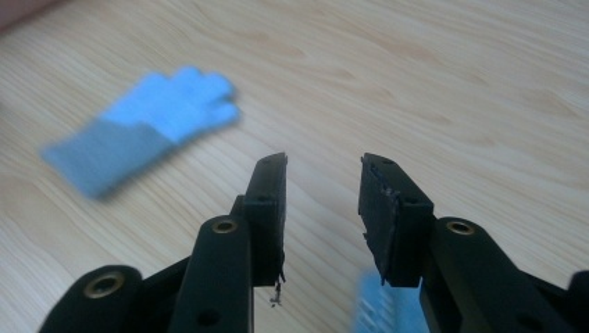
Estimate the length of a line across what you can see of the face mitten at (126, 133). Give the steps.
True size ≈ 13.0 cm
Edges: (59, 173), (224, 78)
Size in pixels = √((224 − 59)² + (173 − 78)²) = 190 px
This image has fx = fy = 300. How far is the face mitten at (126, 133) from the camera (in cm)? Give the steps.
Distance = focal length × true size ÷ size in pixels = 300 × 13.0 ÷ 190 = 20.5 cm
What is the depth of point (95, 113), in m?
0.235
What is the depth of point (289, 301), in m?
0.165
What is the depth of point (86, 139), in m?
0.203
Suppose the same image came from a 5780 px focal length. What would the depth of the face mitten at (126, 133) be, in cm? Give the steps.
Distance = focal length × true size ÷ size in pixels = 5780 × 13.0 ÷ 190 = 395.5 cm
